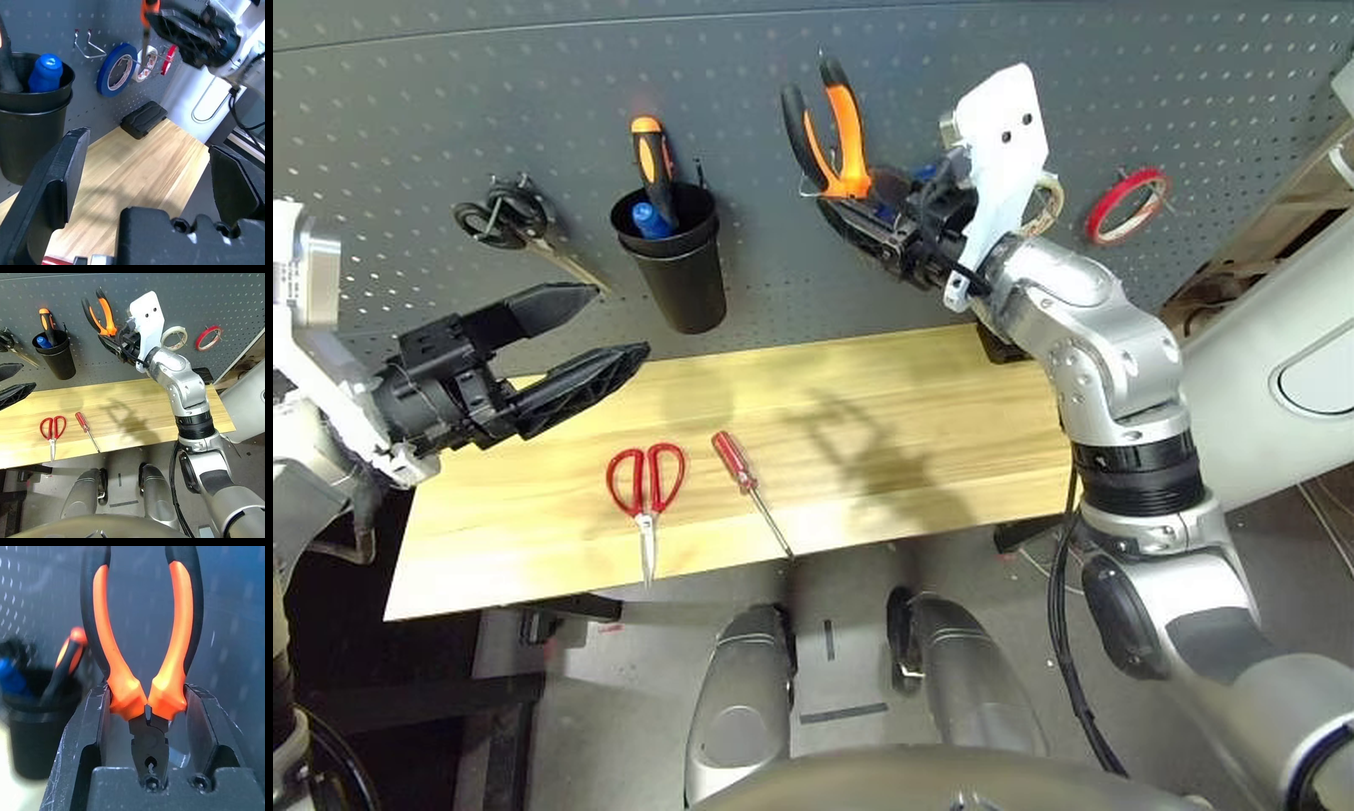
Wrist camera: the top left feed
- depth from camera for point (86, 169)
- 53.5 cm
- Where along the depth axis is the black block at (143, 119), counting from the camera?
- 69.4 cm
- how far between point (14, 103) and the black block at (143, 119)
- 55.0 cm
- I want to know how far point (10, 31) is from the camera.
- 23.1 cm
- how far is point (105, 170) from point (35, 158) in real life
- 35.1 cm
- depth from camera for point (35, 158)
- 19.9 cm
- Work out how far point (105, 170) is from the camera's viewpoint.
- 54.3 cm
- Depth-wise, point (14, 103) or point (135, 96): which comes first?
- point (14, 103)
